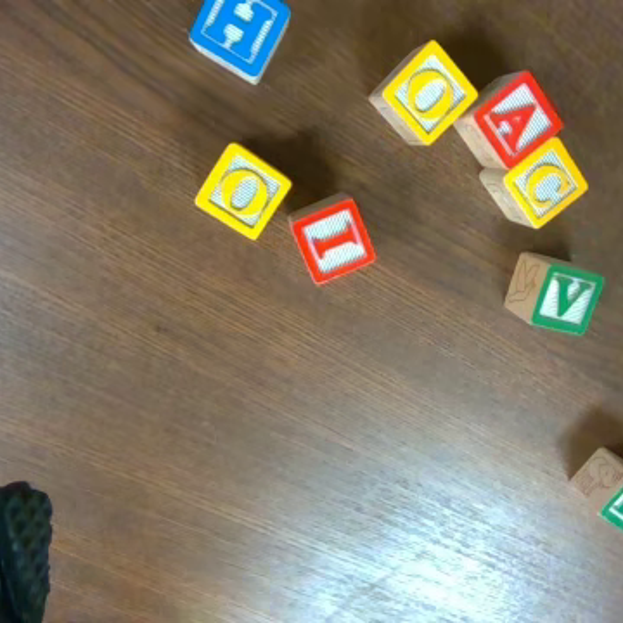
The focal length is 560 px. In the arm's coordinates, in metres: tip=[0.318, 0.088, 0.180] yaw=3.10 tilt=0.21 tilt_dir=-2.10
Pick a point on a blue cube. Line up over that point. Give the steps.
Blue cube: pixel (239, 28)
Going straight down, the gripper lands at: (286, 278)
Offset right in the image ≈ -0.017 m
Offset up in the image ≈ 0.106 m
Image right, in the arm's axes = (cos(yaw), sin(yaw)) = (cos(3.10), sin(3.10)) = (-0.999, 0.042)
Image up, in the arm's axes = (-sin(yaw), cos(yaw)) = (-0.042, -0.999)
Move = offset right × image right + offset up × image up = -0.017 × (-0.999, 0.042) + 0.106 × (-0.042, -0.999) = (0.013, -0.107) m
Target = tip + move = (0.318, 0.088) + (0.013, -0.107) = (0.331, -0.019) m
Length of the move = √(0.013² + (-0.107)²) = 0.108 m
Lined up already (within 0.02 m)? 0.108 ≥ 0.02, so no
